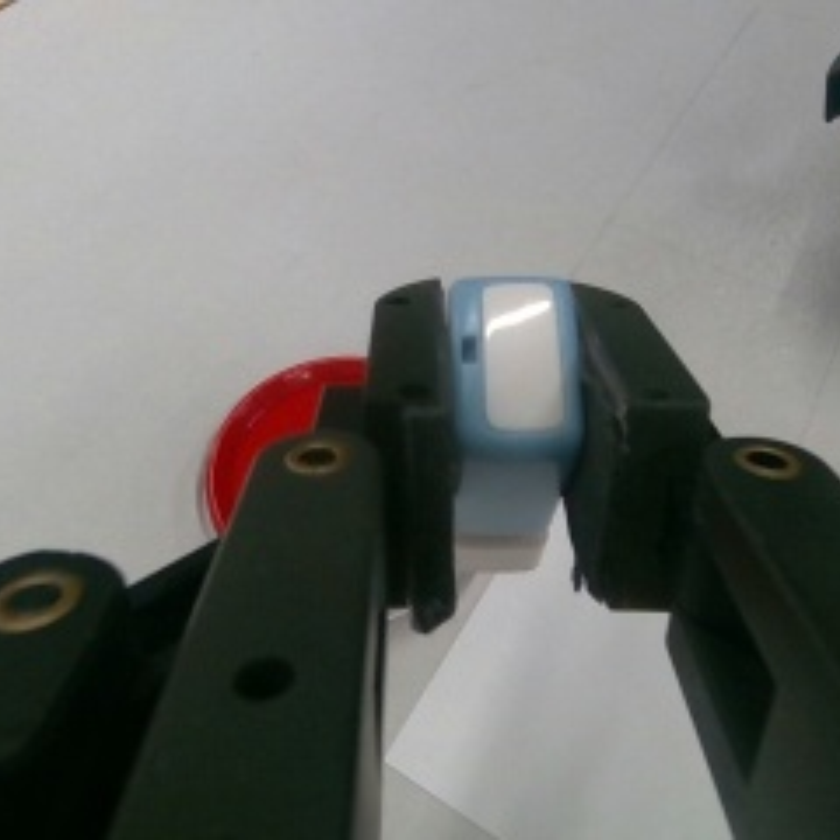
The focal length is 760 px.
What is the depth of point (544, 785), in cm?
18.1
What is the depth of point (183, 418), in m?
0.231
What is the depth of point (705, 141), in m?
0.319
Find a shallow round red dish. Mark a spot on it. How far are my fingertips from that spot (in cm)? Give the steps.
Where the fingertips would meet: at (481, 387), depth ~ 10.8 cm
Shallow round red dish: at (274, 411), depth ~ 21.8 cm
Forward = object depth - fingertip depth = 21.8 - 10.8 = 11.0 cm
Right of the fingertips ~ -5.5 cm
Down from the fingertips ~ 0.2 cm
Total distance = sqrt(forward**2 + right**2 + down**2) = sqrt(11.0**2 + (-5.5)**2 + 0.2**2) = 12.3 cm
